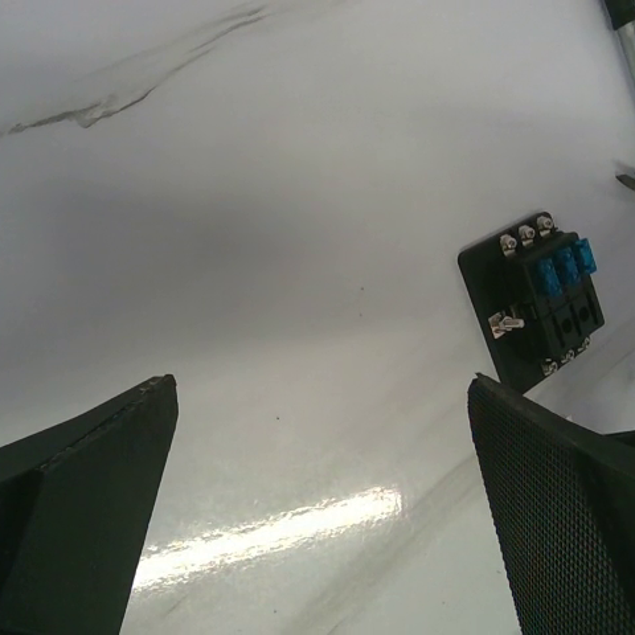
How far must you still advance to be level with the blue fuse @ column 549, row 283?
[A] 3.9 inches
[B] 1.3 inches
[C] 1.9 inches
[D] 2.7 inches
[A] 3.9 inches
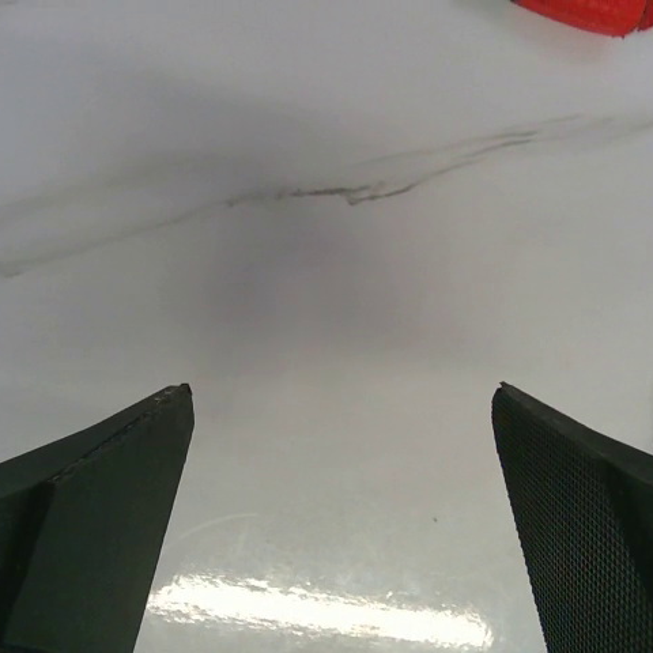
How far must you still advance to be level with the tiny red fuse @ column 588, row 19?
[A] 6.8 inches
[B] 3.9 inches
[A] 6.8 inches
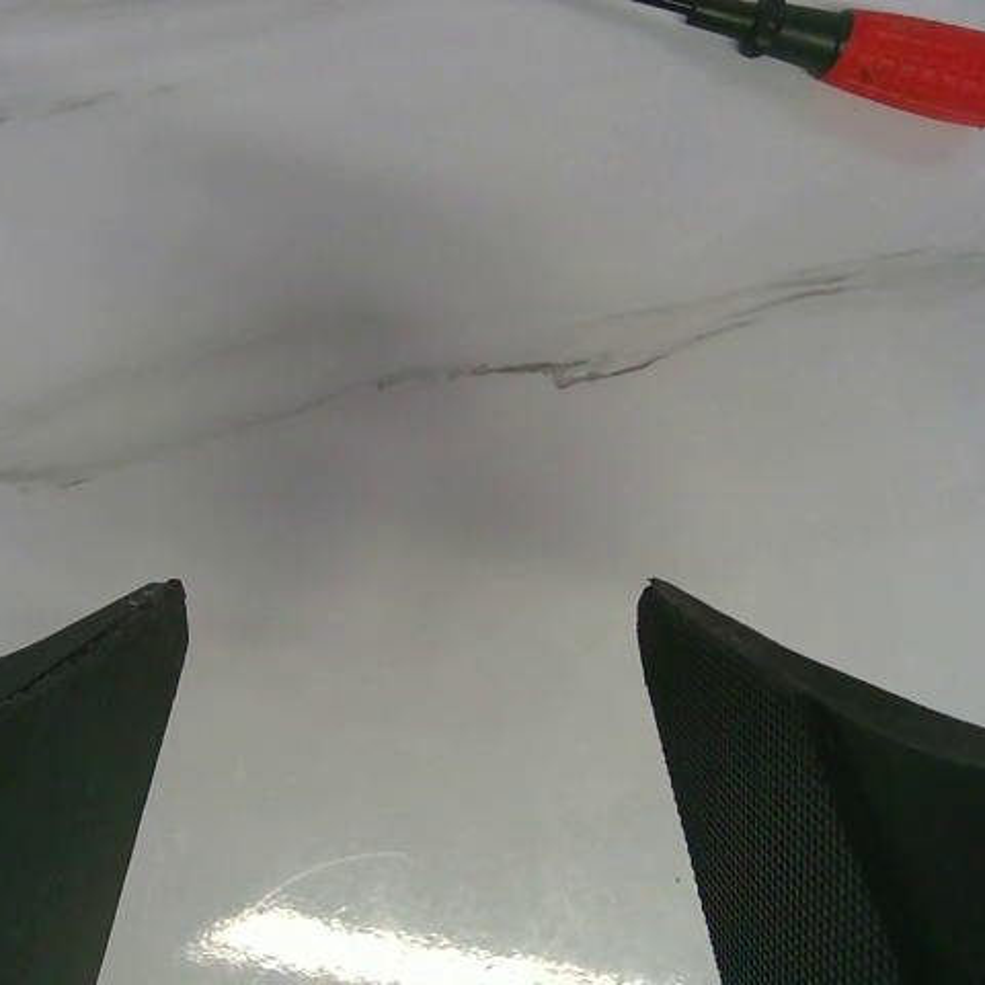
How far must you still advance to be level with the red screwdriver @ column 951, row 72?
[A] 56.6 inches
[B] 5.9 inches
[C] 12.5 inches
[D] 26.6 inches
[B] 5.9 inches
